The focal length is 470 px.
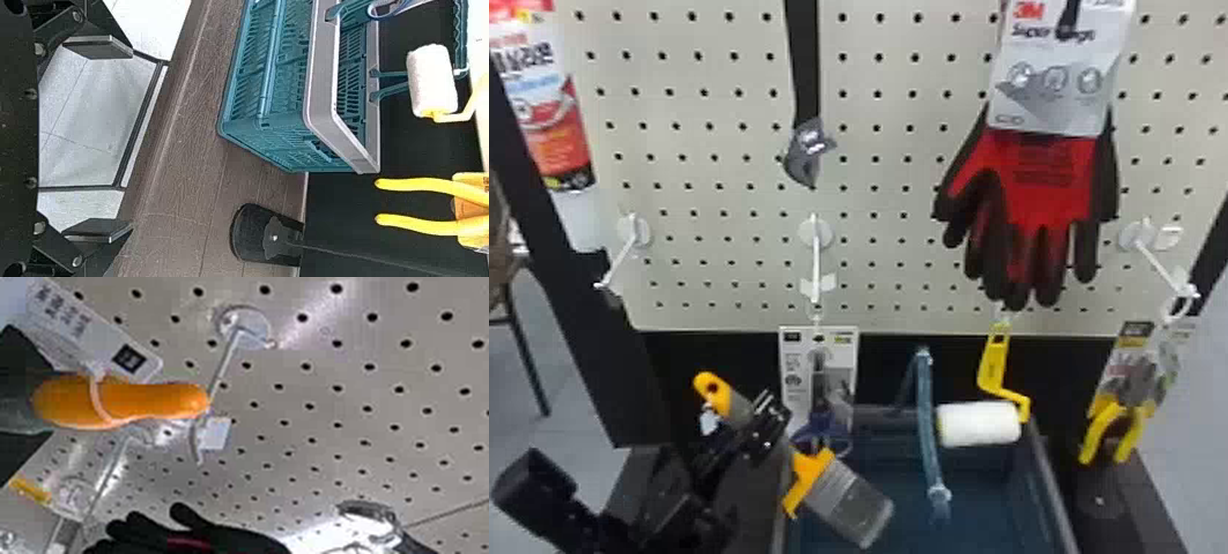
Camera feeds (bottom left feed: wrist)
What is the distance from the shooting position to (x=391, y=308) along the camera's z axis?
264 mm

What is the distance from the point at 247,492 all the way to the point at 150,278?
0.810 feet

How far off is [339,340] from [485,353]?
8.6cm

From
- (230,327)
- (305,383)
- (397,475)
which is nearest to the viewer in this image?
(230,327)

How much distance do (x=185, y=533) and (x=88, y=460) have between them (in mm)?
160

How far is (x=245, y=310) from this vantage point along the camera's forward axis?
281mm

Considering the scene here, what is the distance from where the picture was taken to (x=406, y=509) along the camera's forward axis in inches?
16.94

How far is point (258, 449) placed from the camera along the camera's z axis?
0.40 meters

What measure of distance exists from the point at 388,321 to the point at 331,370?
0.176 ft

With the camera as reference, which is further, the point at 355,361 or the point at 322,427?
the point at 322,427

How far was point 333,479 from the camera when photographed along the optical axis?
0.41m

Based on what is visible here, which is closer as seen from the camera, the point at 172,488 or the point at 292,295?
the point at 292,295

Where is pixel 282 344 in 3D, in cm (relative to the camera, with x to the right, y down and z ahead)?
(2.4, -4.6, 30.0)

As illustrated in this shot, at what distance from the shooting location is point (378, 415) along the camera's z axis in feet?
1.10

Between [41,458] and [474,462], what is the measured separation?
406 mm

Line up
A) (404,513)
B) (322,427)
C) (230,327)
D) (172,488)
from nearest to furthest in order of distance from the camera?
1. (230,327)
2. (322,427)
3. (404,513)
4. (172,488)

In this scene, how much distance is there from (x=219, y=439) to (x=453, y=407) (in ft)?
0.57

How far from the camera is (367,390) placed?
318 mm

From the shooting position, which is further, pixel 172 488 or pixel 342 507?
pixel 172 488

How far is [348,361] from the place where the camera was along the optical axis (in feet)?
0.99

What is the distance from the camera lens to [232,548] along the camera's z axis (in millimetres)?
354

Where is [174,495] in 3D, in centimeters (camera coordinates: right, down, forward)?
(-7.3, 8.3, 49.1)

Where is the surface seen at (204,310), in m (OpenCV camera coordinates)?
(-0.025, -0.066, 0.290)
